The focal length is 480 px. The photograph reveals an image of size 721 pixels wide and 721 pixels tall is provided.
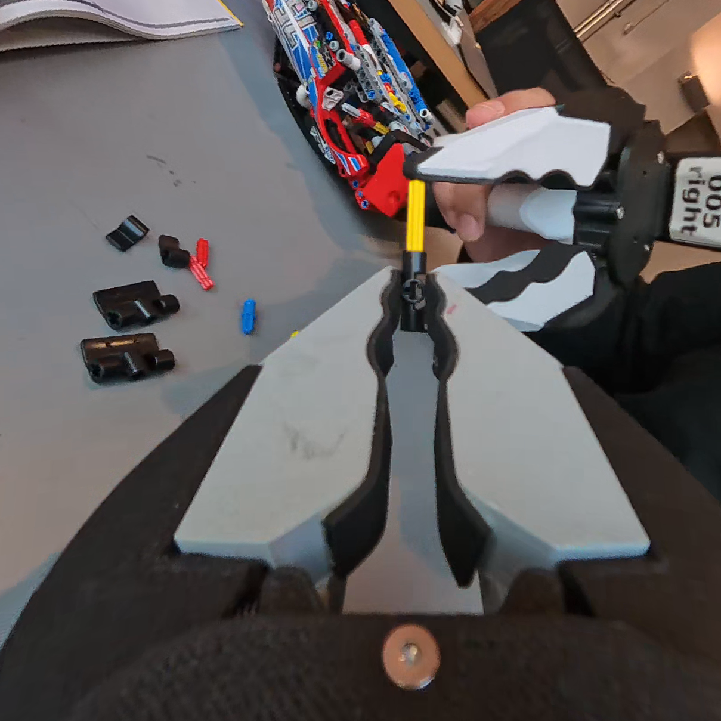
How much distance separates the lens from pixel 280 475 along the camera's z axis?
77mm

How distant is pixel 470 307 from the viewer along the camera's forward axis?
0.110 meters

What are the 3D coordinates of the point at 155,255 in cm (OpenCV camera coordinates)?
(-7.8, -4.3, 19.6)

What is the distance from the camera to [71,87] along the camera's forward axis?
0.206 metres

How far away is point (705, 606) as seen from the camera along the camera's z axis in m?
0.056

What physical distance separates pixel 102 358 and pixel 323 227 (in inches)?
6.99

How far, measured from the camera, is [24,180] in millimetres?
172

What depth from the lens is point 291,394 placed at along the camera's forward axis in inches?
3.59

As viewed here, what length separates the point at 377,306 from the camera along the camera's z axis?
113mm

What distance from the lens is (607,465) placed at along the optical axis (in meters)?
0.073

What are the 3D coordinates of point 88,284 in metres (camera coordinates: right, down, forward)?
(-0.089, -0.027, 0.171)

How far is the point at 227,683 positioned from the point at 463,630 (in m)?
0.024

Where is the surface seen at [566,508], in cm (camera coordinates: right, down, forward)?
(3.0, 2.1, 6.8)

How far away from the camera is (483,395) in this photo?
0.087 metres
